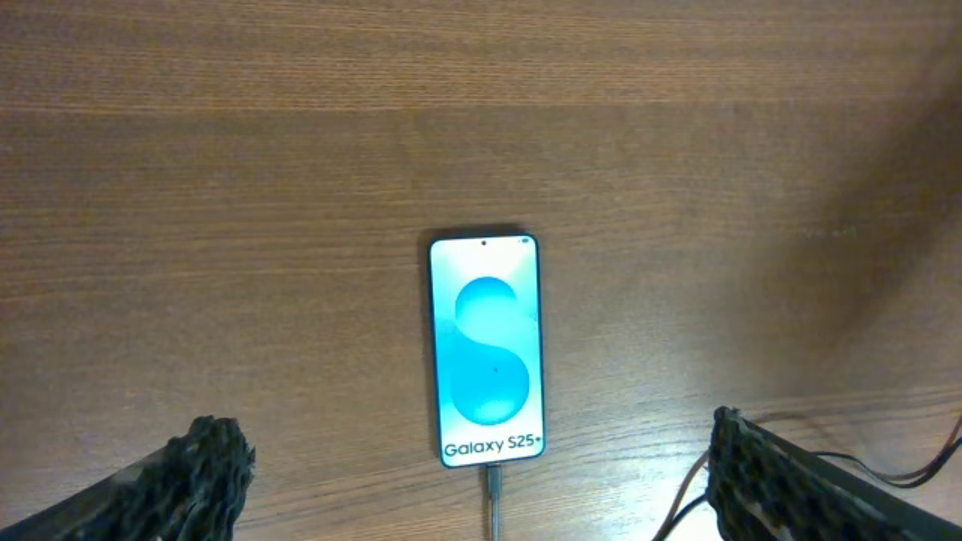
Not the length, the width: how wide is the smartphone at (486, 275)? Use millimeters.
That'd be about 73 mm.
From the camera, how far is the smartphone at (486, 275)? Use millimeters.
It's 327 mm away.
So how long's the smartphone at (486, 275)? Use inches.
It comes to about 6.1 in.
